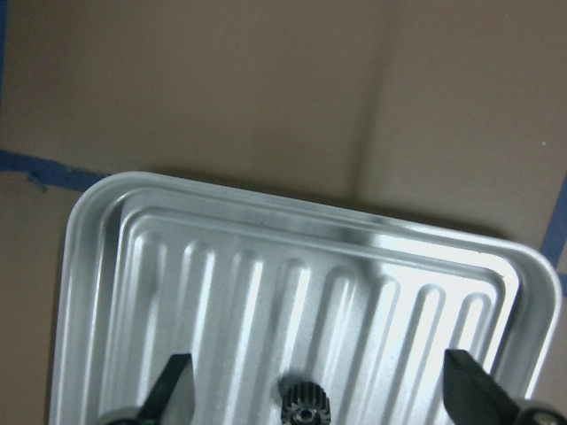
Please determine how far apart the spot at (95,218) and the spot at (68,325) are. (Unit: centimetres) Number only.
4.6

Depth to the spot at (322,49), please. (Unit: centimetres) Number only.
15.9

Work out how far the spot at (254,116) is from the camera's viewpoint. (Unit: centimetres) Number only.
16.3

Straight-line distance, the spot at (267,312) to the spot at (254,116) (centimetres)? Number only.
8.3

